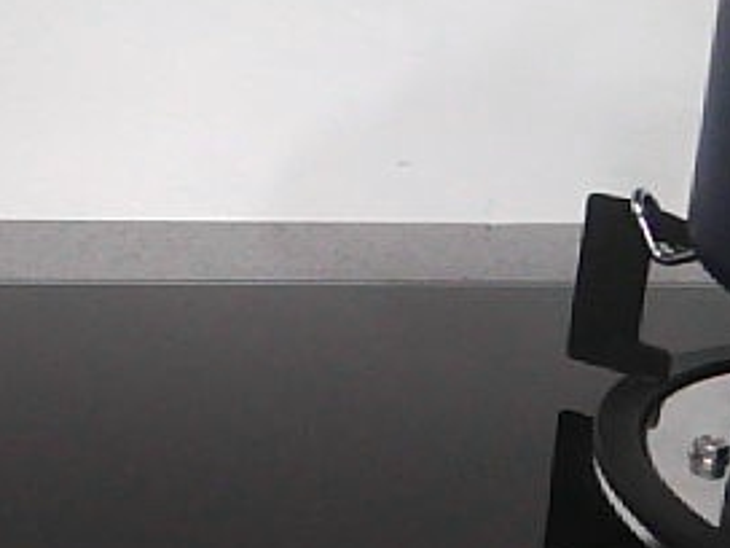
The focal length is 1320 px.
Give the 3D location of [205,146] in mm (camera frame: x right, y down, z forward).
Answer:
(-67, -54, 554)

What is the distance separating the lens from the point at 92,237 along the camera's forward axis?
0.534 metres

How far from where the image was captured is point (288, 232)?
0.551 metres

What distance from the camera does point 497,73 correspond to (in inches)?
22.18

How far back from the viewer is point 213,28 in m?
0.538

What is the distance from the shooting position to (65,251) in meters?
0.514

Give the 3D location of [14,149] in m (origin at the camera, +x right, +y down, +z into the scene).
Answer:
(-0.146, -0.052, 0.541)

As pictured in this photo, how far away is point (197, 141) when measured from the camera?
1.812ft

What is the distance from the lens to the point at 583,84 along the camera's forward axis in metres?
0.570

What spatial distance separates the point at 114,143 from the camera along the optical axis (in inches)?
21.53

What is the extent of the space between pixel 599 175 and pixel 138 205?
0.199 metres

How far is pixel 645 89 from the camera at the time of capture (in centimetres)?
57.5

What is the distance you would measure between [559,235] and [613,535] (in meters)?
0.246

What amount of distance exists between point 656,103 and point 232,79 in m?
0.179

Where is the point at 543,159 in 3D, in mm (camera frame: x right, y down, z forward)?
(76, -49, 579)
